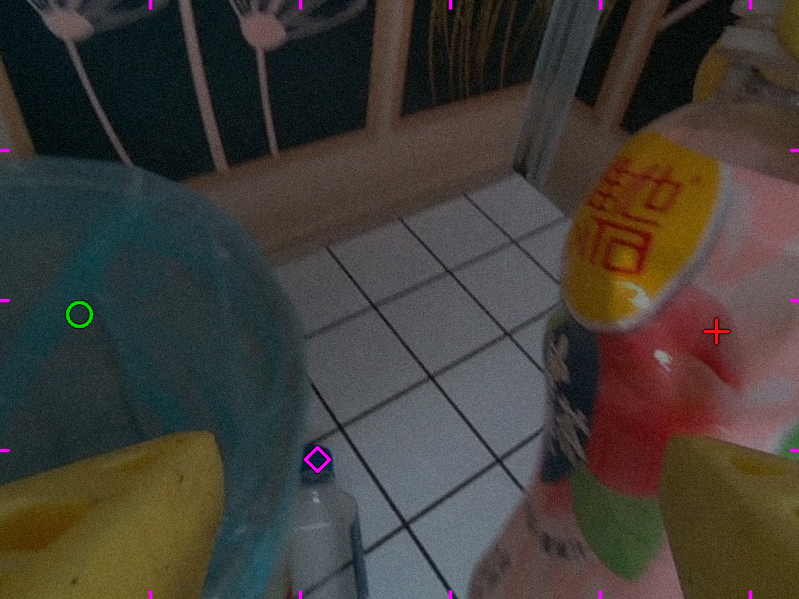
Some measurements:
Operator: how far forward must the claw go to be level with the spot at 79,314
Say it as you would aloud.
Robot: twenty-three centimetres
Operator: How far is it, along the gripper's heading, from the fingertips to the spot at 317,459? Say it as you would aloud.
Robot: twenty-eight centimetres
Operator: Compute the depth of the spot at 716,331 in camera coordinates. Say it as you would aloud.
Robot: eleven centimetres
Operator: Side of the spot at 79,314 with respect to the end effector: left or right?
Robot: left
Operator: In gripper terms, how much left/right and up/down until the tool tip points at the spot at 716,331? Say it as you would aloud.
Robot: right: five centimetres; up: one centimetre
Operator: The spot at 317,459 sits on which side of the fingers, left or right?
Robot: left
